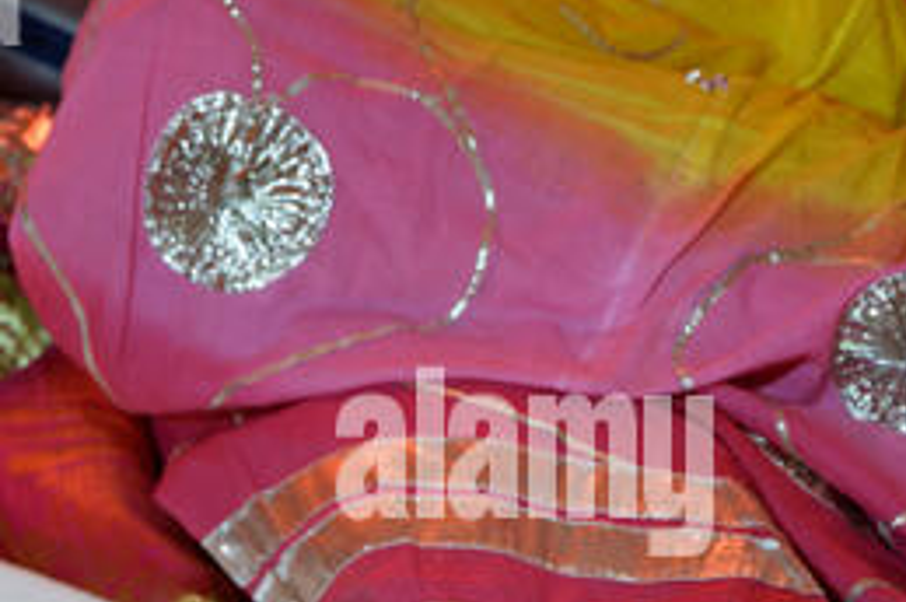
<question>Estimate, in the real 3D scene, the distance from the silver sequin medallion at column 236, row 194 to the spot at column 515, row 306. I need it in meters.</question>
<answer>0.101 meters</answer>
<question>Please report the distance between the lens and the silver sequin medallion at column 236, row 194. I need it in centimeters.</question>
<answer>101.3 centimeters</answer>
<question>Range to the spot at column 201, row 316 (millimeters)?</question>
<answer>1015 millimeters</answer>
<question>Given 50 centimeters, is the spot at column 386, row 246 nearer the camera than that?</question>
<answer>No</answer>
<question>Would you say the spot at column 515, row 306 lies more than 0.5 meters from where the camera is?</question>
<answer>Yes</answer>
